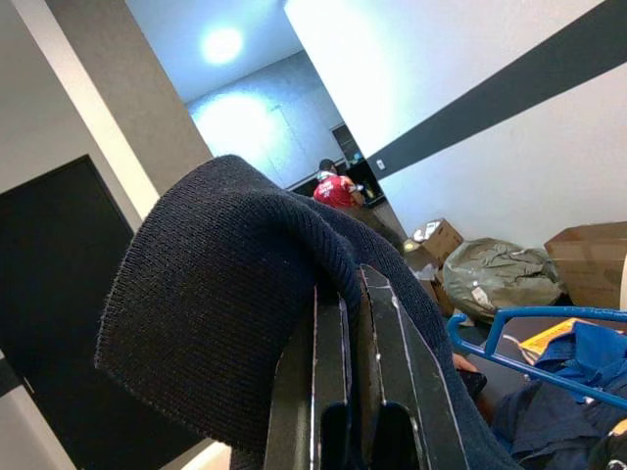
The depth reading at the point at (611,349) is 58.0 cm.
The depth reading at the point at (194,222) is 9.5 cm.
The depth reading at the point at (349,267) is 9.5 cm.
